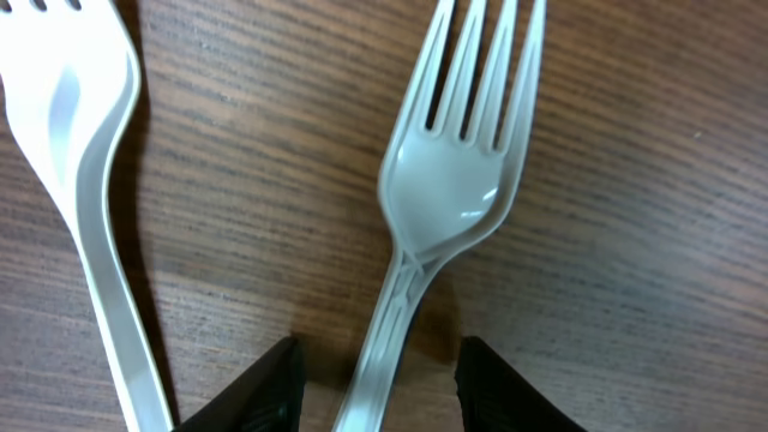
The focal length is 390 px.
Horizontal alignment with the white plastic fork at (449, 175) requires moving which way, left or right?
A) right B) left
A
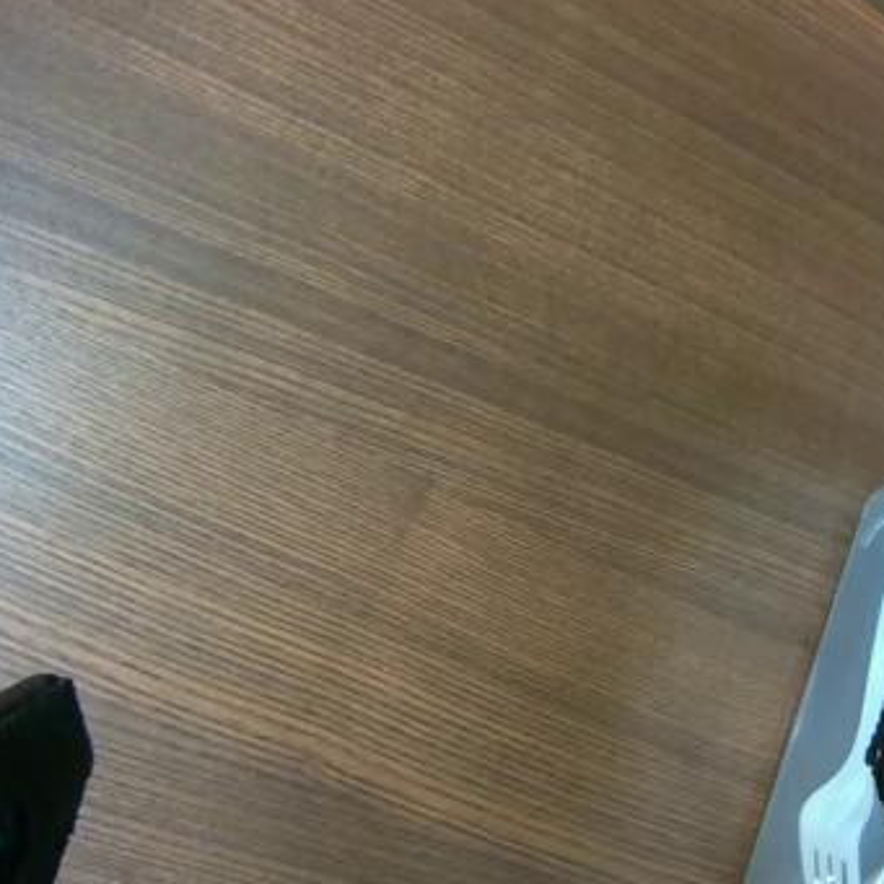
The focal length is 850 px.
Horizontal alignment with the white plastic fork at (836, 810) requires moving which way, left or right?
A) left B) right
B
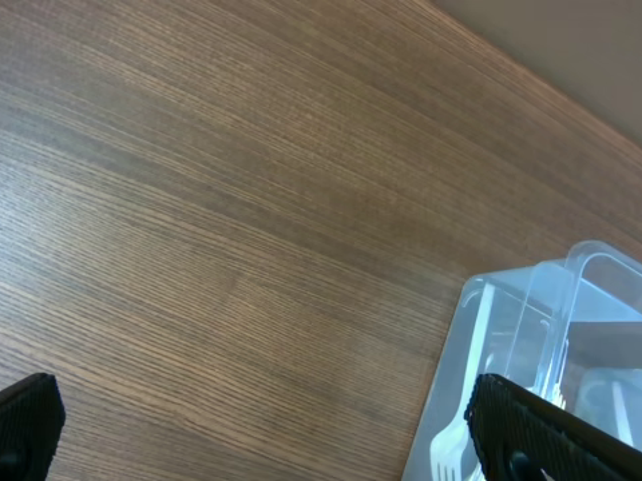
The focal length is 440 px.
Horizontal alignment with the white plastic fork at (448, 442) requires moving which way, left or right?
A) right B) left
A
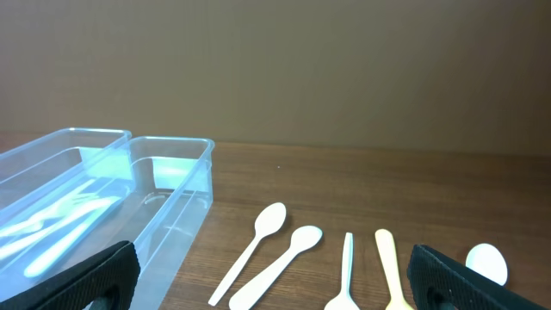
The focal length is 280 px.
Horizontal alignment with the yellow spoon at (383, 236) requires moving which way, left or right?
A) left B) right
B
